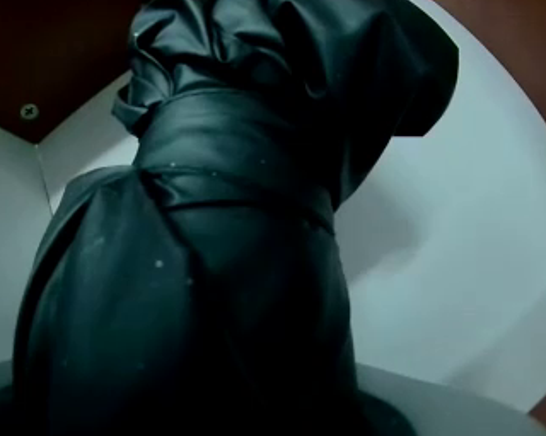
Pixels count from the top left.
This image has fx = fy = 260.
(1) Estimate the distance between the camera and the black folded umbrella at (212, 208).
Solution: 93 millimetres.
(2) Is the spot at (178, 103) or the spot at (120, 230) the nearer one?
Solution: The spot at (120, 230).
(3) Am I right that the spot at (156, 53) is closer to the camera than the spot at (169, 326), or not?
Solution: No.
